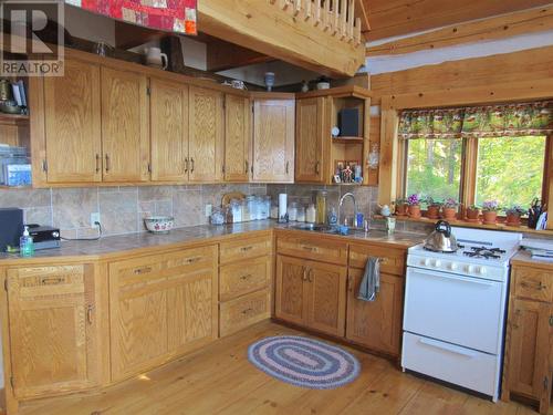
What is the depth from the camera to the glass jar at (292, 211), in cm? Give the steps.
Edge pixels: (292, 201), (292, 221)
Actual size across the line of sight ≈ 21.3 cm
Size in the image = 221 - 201 = 20 px
Focal length ≈ 390 px
Depth = focal length · actual size / size in the image = 390 · 21.3 / 20 = 415.4 cm
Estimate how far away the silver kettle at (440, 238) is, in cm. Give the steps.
Edge pixels: (424, 245), (458, 245)
Actual size across the line of sight ≈ 24.4 cm
Size in the image = 458 - 424 = 34 px
Depth = focal length · actual size / size in the image = 390 · 24.4 / 34 = 279.9 cm
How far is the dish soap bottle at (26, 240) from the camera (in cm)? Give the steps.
Edge pixels: (26, 225), (26, 256)
Actual size across the line of sight ≈ 19.0 cm
Size in the image = 256 - 225 = 31 px
Depth = focal length · actual size / size in the image = 390 · 19.0 / 31 = 239.0 cm
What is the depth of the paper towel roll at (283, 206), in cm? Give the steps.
Edge pixels: (282, 193), (282, 218)
Actual size across the line of sight ≈ 26.8 cm
Size in the image = 218 - 193 = 25 px
Depth = focal length · actual size / size in the image = 390 · 26.8 / 25 = 418.1 cm
